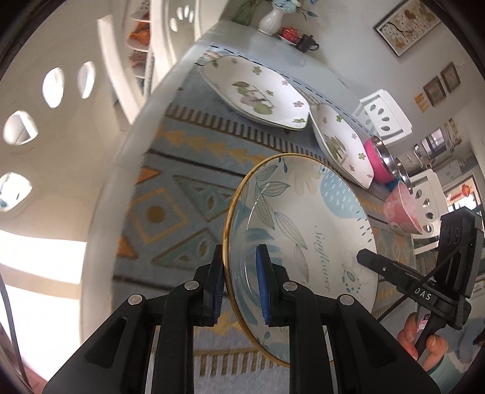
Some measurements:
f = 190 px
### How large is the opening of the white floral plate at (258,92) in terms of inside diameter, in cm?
18.0 cm

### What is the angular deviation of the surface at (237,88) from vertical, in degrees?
90 degrees

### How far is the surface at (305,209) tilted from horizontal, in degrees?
7 degrees

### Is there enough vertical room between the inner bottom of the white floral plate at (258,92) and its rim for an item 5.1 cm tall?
no

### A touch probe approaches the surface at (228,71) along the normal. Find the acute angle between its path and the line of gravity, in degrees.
35 degrees

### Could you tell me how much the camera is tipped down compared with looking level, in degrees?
56 degrees

